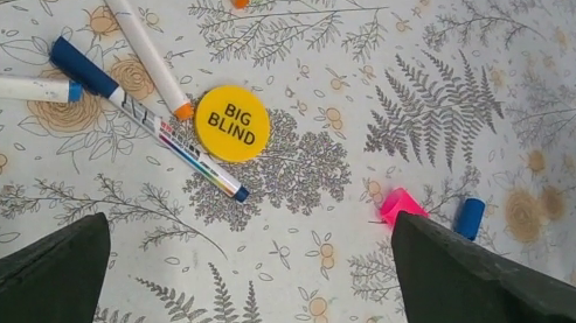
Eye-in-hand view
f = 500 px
Is the yellow disc at [229, 117] still farther away than 0.06 meters along the line the tool tip is pointing?
Options: No | Yes
Yes
Is the yellow disc at [229, 117] sitting left or right of the fingertips?
Options: right | left
left
How far is the blue pen cap at [473, 206] from the end effector fingertips?
Options: 0.287 meters | 0.600 meters
0.287 meters
